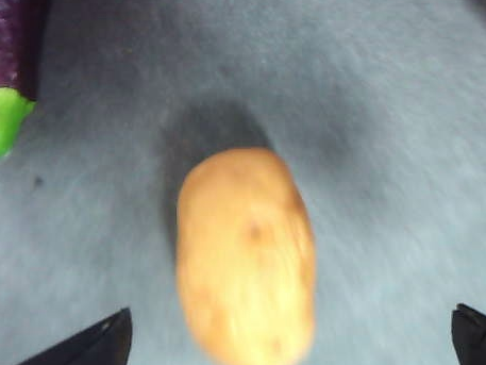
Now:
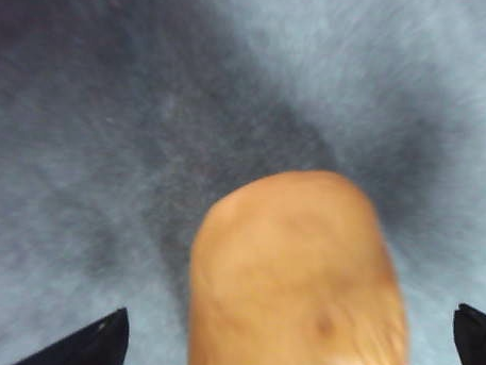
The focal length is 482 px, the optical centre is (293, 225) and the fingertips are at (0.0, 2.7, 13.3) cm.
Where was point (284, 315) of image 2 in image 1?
[230, 225]
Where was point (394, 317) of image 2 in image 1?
[299, 230]
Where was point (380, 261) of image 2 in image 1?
[291, 198]
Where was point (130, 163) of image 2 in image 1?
[139, 152]
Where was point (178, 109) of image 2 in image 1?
[170, 117]
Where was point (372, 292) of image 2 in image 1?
[285, 213]
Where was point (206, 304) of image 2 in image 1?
[186, 223]
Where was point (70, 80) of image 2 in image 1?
[101, 99]
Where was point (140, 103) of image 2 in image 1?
[146, 114]
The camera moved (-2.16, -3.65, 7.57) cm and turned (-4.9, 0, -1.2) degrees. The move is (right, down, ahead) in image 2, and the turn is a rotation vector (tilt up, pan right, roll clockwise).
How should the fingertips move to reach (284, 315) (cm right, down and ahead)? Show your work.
Same point in image 1: (230, 225)
Lens distortion: small
Without the rotation = (230, 225) rotated by (4.9, 0, 1.2) degrees = (230, 182)
Disparity in y = 182 - 315 = -133 px
Pixels from centre = 182 - 225 = -43 px
Depth = (focal length × move down - pixels from centre × move ahead) / disparity = (482 × (-3.65) - (-43) × 7.57) / (-133) = (-1759.3 - (-325.51)) / (-133) = -1433.79 / (-133) = 10.8 cm
Right of the camera = (x - centre x) × depth / focal length = (284 - 293) × 10.8 / 482 = -0.2 cm
Down from the camera = (y - centre y) × depth / focal length = (315 - 225) × 10.8 / 482 = 2.0 cm
From the fingertips = (right, down, depth) - fingertips = (-0.2, 2.0, 10.8) - (0.0, 2.7, 13.3) = (-0.2, -0.7, -2.5) cm
Is that point where the fingertips would close? maybe
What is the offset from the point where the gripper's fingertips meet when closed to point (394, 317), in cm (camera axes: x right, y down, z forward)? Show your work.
Same point in image 1: (299, 230)
Lens distortion: small
Without the rotation = (299, 230) rotated by (4.9, 0, 1.2) degrees = (299, 189)
Disparity in y = 189 - 317 = -128 px
Pixels from centre = 189 - 225 = -36 px
Depth = (focal length × move down - pixels from centre × move ahead) / disparity = (482 × (-3.65) - (-36) × 7.57) / (-128) = (-1759.3 - (-272.52)) / (-128) = -1486.78 / (-128) = 11.6 cm
Right of the camera = (x - centre x) × depth / focal length = (394 - 293) × 11.6 / 482 = 2.4 cm
Down from the camera = (y - centre y) × depth / focal length = (317 - 225) × 11.6 / 482 = 2.2 cm
From the fingertips = (right, down, depth) - fingertips = (2.4, 2.2, 11.6) - (0.0, 2.7, 13.3) = (2.4, -0.5, -1.7) cm
Is that point where the fingertips would close? maybe
